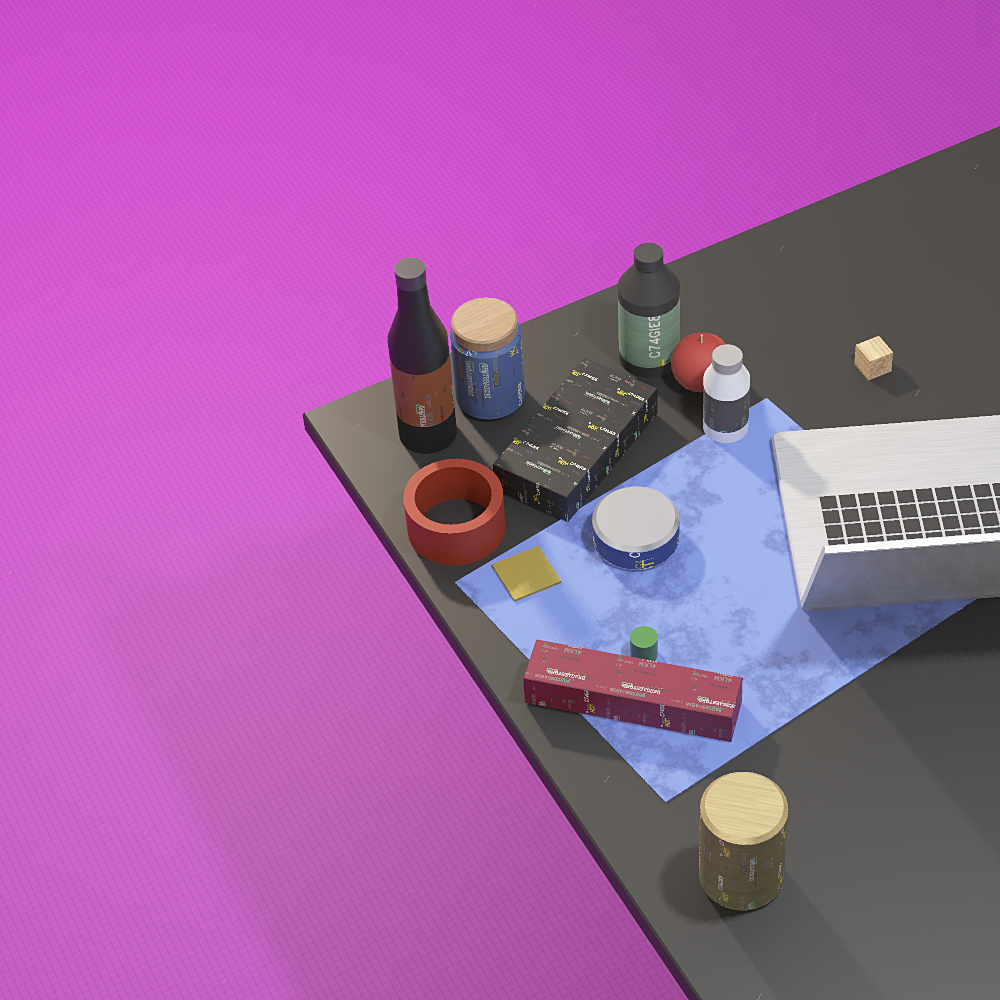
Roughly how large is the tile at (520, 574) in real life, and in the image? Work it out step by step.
Real size ≈ 5.0 cm
Edge pixels: (503, 582), (549, 564)
Size in pixels = sqrt((549 - 503)^2 + (582 - 564)^2) = 49 px
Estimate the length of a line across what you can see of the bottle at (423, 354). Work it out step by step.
Real size ≈ 5.9 cm
Edge pixels: (389, 358), (448, 352)
Size in pixels = sqrt((448 - 389)^2 + (358 - 352)^2) = 59 px
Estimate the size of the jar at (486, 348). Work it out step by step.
Real size ≈ 12.6 cm
Edge pixels: (483, 298), (491, 418)
Size in pixels = sqrt((491 - 483)^2 + (418 - 298)^2) = 120 px
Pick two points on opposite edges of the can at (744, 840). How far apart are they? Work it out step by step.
Real size ≈ 7.2 cm
Edge pixels: (699, 839), (785, 842)
Size in pixels = sqrt((785 - 699)^2 + (842 - 839)^2) = 86 px
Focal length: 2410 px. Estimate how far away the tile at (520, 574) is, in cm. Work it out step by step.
Distance from the camera = focal length * real size / size in pixels = 2410 * 5.0 / 49 = 245.9 cm
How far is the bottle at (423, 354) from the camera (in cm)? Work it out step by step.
Distance from the camera = focal length * real size / size in pixels = 2410 * 5.9 / 59 = 241.0 cm
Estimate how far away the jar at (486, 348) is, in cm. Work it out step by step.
Distance from the camera = focal length * real size / size in pixels = 2410 * 12.6 / 120 = 253.1 cm
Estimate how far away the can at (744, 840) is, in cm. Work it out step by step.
Distance from the camera = focal length * real size / size in pixels = 2410 * 7.2 / 86 = 201.8 cm
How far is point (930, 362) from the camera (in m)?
2.517
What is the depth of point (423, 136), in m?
3.774
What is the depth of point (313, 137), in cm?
378.7
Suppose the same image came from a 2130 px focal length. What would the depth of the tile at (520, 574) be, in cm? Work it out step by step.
Distance from the camera = focal length * real size / size in pixels = 2130 * 5.0 / 49 = 217.3 cm
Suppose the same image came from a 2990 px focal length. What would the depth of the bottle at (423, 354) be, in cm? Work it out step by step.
Distance from the camera = focal length * real size / size in pixels = 2990 * 5.9 / 59 = 299.0 cm
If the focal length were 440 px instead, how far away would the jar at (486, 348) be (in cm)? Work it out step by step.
Distance from the camera = focal length * real size / size in pixels = 440 * 12.6 / 120 = 46.2 cm
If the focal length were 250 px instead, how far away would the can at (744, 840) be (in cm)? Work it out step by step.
Distance from the camera = focal length * real size / size in pixels = 250 * 7.2 / 86 = 20.9 cm
